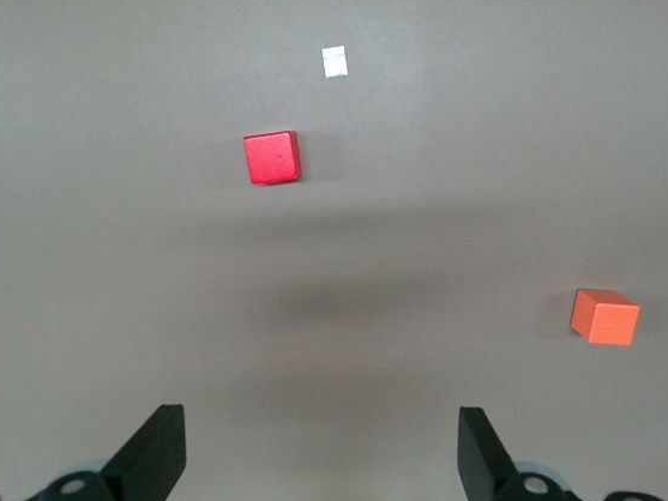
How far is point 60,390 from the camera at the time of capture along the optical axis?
0.617 metres

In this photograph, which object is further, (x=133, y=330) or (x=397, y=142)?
(x=133, y=330)

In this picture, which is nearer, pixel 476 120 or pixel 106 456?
pixel 476 120

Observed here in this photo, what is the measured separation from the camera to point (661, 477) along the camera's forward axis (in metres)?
0.617

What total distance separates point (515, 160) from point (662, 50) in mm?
191

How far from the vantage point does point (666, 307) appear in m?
0.554

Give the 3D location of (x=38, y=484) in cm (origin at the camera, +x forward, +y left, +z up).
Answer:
(65.7, 40.4, -32.2)

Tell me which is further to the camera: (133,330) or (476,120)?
(133,330)

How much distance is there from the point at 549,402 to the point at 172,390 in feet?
1.608

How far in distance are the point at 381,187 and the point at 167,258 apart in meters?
0.269

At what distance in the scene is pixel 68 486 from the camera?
107 mm

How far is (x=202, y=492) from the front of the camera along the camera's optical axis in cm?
65.1

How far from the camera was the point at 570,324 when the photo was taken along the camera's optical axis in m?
0.565

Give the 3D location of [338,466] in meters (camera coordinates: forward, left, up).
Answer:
(0.631, -0.007, -0.292)

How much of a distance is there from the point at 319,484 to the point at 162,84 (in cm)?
54.6

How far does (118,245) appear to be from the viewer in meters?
0.562

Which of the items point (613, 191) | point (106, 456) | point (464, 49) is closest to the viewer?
point (464, 49)

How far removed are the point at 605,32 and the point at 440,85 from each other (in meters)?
0.182

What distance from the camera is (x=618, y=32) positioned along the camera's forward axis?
0.476 meters

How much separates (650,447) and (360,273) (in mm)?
460

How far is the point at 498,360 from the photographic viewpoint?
58.1 cm

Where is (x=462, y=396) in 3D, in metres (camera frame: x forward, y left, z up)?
(0.596, -0.166, -0.188)

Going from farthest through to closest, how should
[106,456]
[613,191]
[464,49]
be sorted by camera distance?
[106,456] > [613,191] > [464,49]
